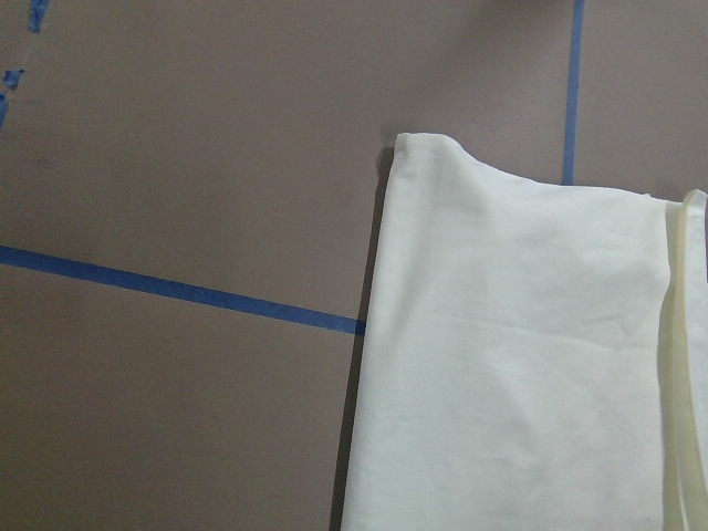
Say the depth of the spot at [479, 329]. -> 14.1 inches
Given 30 inches, is the spot at [495, 279] nearer the camera than that? Reply YES or NO. -> YES
Need depth of the spot at [444, 470] from the camera. -> 13.1 inches
How much distance separates the camera from the spot at [221, 133]? -> 13.6 inches
